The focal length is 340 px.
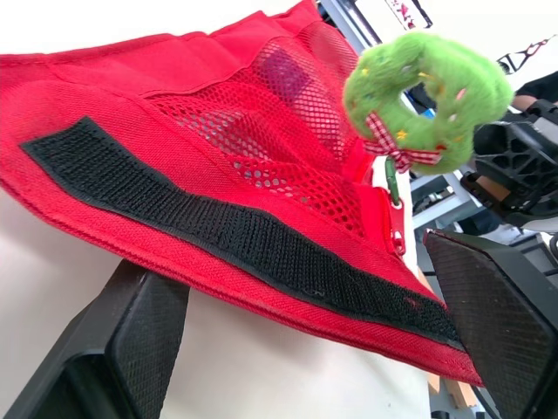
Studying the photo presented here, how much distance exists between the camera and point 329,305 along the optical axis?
9.3cm

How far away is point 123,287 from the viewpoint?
6.6 centimetres

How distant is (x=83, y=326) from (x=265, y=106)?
149 mm

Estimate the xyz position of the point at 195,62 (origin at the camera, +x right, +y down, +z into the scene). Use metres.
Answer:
(-0.040, -0.070, 0.159)

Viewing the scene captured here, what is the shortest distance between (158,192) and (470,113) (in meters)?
0.11

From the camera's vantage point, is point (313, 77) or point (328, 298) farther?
point (313, 77)

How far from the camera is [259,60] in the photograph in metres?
0.20

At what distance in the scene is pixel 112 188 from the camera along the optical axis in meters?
0.08

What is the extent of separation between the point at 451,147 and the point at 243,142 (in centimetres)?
8.3

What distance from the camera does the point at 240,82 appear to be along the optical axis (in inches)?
7.03

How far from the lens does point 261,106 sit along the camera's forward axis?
0.612 ft

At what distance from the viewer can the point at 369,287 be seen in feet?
0.35

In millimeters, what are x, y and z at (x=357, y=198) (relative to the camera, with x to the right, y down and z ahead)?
(38, -7, 171)

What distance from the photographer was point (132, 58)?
13.2 cm

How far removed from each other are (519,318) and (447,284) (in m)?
0.03

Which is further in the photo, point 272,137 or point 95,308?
point 272,137

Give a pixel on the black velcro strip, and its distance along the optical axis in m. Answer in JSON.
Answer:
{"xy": [234, 235], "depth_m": 0.090}

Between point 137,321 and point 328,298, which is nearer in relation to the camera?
point 137,321
